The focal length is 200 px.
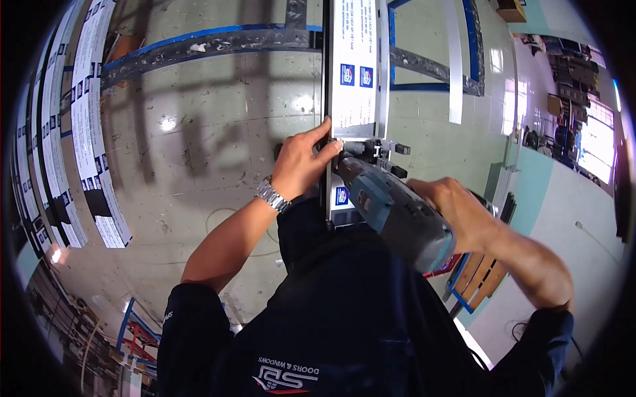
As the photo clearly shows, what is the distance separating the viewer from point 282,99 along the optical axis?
1075mm

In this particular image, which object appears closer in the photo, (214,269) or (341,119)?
(214,269)

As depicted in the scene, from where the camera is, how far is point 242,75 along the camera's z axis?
3.076 feet

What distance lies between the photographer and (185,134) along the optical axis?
975 millimetres

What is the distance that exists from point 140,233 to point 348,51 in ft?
5.463

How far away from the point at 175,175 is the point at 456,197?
1.397m

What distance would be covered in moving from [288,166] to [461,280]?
10.601 feet

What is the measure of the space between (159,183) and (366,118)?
1330 mm

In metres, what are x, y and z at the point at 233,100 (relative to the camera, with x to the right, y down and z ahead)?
(-0.496, -0.515, 0.988)

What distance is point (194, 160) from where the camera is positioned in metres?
1.062

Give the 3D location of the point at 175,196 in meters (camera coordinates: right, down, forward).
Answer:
(-0.979, 0.032, 1.111)

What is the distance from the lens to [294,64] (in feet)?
3.229

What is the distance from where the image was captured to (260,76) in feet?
3.181

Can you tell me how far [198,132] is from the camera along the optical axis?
3.288 ft

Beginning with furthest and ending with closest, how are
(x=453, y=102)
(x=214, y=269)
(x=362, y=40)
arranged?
(x=453, y=102), (x=362, y=40), (x=214, y=269)

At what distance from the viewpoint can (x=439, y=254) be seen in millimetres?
137

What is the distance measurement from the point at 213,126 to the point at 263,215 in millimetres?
1007

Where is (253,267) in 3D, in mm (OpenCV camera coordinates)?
(-555, 625, 1524)

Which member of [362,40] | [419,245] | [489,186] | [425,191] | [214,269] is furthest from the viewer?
[489,186]

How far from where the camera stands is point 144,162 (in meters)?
0.938

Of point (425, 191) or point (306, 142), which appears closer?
point (425, 191)

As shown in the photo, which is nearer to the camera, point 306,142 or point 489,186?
point 306,142

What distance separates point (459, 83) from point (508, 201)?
81.96 inches
